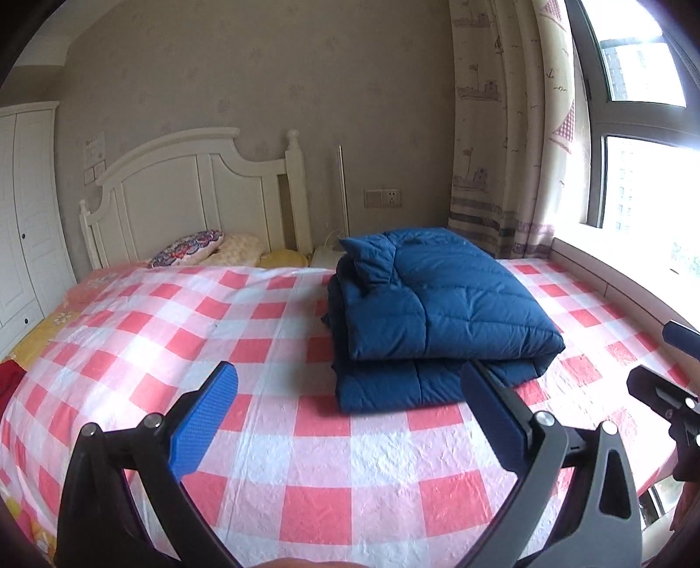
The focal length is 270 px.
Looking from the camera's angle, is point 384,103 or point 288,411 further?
point 384,103

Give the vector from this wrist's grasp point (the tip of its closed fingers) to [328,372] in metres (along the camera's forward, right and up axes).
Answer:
(0.167, -0.024, -0.059)

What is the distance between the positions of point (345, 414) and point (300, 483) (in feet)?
0.271

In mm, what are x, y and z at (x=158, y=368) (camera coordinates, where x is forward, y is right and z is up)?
(303, -272, -112)

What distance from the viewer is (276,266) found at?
105.3cm

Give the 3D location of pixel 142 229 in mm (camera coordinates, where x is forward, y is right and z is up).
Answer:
(1156, -1153, 335)

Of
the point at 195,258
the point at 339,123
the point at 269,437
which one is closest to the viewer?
the point at 269,437

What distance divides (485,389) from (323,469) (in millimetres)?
169

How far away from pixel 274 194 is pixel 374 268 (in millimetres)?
986

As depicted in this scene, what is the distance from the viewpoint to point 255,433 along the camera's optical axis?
219 mm

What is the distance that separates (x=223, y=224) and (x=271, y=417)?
1167mm

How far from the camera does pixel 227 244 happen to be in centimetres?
107.1

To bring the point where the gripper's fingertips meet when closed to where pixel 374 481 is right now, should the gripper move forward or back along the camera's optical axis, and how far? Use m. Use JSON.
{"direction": "forward", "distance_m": 0.044}

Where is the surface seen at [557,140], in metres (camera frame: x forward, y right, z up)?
(0.432, 0.498, 0.359)

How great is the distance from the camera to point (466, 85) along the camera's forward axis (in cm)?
76.2

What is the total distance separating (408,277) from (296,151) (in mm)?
1006

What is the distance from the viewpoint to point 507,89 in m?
0.565

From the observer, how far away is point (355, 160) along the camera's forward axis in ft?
3.667

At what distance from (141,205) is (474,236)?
1.628m

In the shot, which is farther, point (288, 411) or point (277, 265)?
point (277, 265)

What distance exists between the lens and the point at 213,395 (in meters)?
0.086

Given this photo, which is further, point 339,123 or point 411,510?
point 339,123

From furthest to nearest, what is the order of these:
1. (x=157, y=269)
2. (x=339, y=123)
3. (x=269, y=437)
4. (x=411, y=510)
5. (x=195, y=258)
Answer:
(x=339, y=123) > (x=195, y=258) > (x=157, y=269) > (x=269, y=437) > (x=411, y=510)

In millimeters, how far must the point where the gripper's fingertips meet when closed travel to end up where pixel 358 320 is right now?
91

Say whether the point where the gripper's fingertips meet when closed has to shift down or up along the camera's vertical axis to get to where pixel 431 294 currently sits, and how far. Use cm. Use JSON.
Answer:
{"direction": "up", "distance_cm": 3.0}

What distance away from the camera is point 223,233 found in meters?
1.096

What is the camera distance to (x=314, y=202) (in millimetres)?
1193
